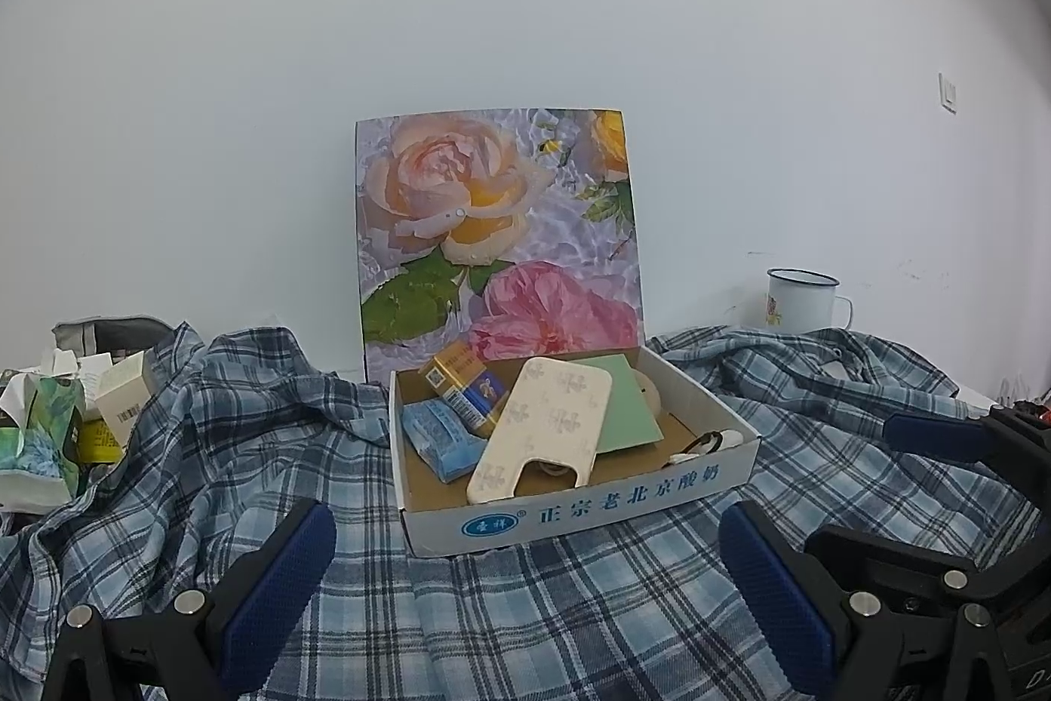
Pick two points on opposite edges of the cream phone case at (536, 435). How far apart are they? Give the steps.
True size ≈ 7.1 cm
Endpoints: (497, 426), (595, 451)
Size in pixels = sqrt((595 - 497)^2 + (451 - 426)^2) = 101 px
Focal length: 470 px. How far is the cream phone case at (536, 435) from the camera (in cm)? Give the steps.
Depth = focal length * true size / size in pixels = 470 * 7.1 / 101 = 33.0 cm
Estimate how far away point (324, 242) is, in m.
0.49
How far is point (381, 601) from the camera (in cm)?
22.2
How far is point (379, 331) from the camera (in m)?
0.45
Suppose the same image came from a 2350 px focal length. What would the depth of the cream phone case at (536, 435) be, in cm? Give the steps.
Depth = focal length * true size / size in pixels = 2350 * 7.1 / 101 = 165.2 cm
